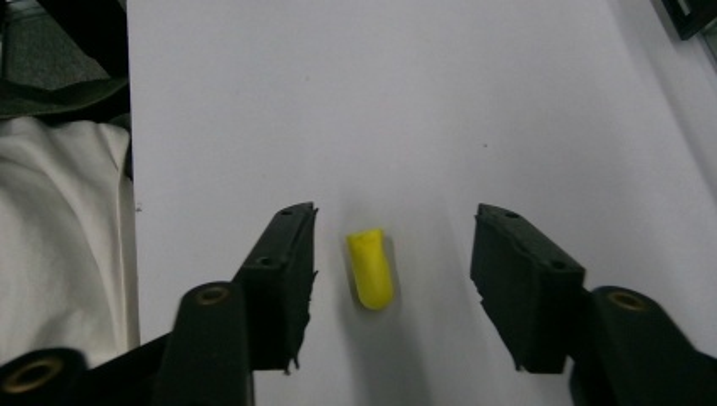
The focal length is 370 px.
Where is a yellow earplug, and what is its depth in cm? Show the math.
Pixel: (369, 263)
Edges: (364, 233), (379, 309)
Apparent size = sqrt((379 - 364)**2 + (309 - 233)**2) = 77 px
True size ~ 2.4 cm
Distance = focal length * true size / apparent size = 370 * 2.4 / 77 = 11.5 cm
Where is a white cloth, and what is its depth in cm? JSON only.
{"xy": [68, 263], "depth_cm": 21.7}
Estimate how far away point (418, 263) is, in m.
0.12
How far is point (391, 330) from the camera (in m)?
0.12
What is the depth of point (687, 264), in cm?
11.3
